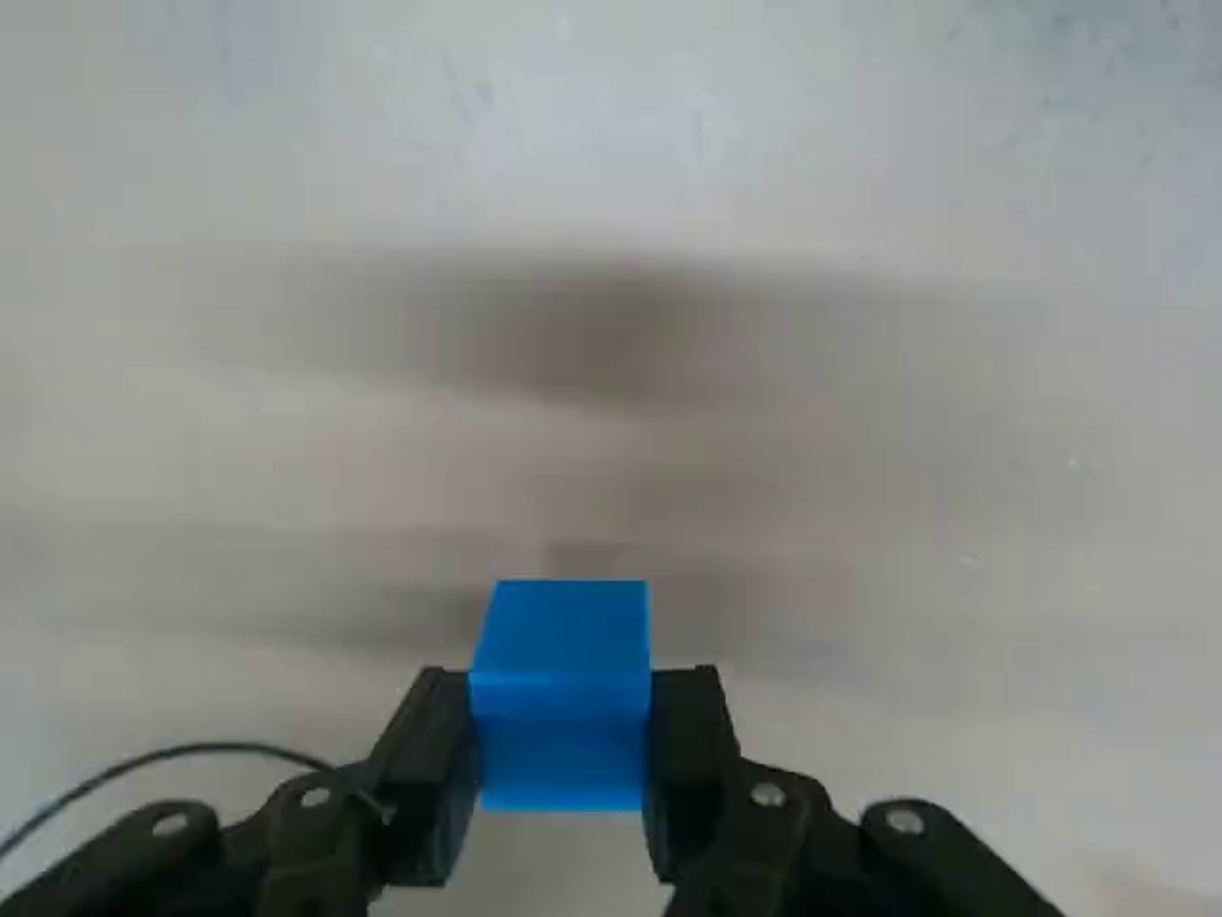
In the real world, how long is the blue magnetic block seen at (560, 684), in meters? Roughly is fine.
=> 0.04 m end to end.
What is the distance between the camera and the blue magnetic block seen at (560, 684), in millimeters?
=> I'd estimate 121 mm.
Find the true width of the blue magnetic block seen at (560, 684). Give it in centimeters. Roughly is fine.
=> roughly 3 cm
